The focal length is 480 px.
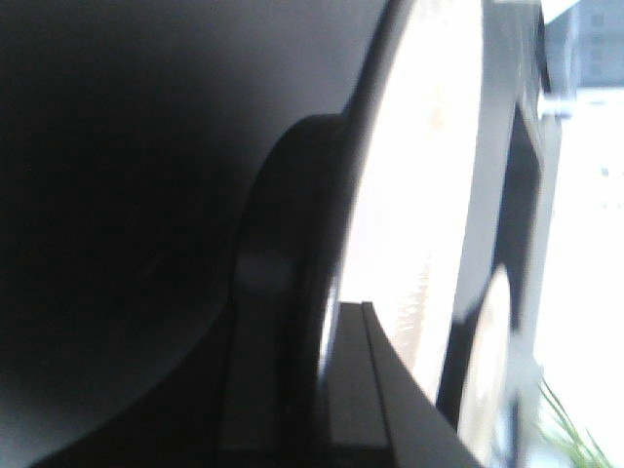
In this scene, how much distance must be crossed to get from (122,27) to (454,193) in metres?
0.180

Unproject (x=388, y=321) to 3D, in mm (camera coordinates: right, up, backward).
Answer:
(41, -50, -224)

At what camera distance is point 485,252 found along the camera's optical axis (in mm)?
642

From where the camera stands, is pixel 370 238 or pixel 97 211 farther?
pixel 370 238

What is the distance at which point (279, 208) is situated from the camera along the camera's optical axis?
0.104m

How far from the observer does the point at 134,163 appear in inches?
6.29

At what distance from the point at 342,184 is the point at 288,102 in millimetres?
158

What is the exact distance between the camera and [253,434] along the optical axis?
0.064 m

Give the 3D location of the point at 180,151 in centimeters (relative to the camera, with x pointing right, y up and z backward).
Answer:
(-4.4, 2.3, -17.6)

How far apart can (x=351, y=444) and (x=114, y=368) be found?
120mm

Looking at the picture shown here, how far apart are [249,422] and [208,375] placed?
0.011 m

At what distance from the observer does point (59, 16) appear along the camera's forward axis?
5.30 inches

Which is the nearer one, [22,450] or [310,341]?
[310,341]

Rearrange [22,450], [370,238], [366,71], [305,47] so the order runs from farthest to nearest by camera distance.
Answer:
[305,47]
[370,238]
[22,450]
[366,71]

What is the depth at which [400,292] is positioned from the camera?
233 mm

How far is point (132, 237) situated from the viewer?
0.162 m

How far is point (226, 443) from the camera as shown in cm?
6.1

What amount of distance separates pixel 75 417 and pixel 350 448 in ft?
0.394

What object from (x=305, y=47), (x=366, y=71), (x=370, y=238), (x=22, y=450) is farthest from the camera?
(x=305, y=47)

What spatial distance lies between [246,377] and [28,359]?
95 mm

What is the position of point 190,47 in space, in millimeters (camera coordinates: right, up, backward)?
(-40, 61, -176)

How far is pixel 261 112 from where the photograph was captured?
0.704 ft
